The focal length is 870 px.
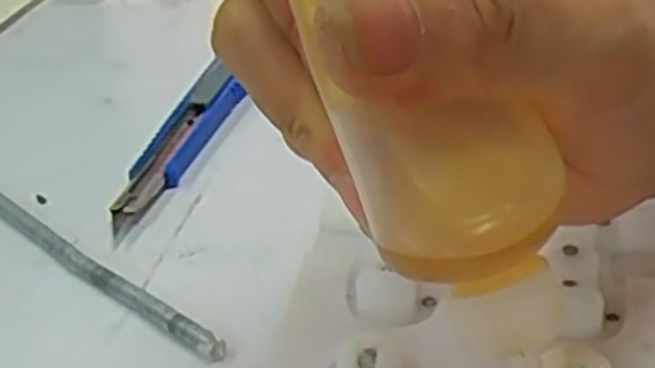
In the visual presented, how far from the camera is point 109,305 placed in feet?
0.86

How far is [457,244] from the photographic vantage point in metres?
0.14

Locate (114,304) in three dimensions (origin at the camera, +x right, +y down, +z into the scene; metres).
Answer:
(-0.063, 0.036, 0.261)

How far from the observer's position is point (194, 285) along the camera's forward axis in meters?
0.27

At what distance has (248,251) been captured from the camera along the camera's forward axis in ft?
0.91

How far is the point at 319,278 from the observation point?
234 millimetres

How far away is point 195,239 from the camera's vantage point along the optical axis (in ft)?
0.94

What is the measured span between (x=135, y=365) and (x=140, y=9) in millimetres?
258

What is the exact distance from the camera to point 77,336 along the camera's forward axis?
25.4 cm

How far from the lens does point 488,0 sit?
0.418 ft

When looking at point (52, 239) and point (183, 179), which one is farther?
point (183, 179)

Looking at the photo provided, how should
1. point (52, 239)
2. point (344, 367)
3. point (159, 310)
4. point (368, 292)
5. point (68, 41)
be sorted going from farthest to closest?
point (68, 41) > point (52, 239) > point (159, 310) > point (368, 292) > point (344, 367)

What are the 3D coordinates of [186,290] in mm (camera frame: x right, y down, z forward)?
(-43, 32, 265)

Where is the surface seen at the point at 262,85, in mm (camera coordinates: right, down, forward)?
(-12, -18, 160)

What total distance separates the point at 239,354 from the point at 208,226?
0.06 meters

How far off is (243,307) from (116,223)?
0.211 ft

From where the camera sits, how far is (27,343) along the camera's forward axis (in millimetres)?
252

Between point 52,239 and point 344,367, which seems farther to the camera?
point 52,239

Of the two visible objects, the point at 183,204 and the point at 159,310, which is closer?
the point at 159,310

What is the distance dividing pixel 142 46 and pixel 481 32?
0.31 m

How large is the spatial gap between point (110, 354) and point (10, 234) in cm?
7.5

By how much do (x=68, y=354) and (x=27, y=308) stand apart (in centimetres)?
2.8

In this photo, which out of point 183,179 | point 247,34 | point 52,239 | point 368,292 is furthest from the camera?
point 183,179
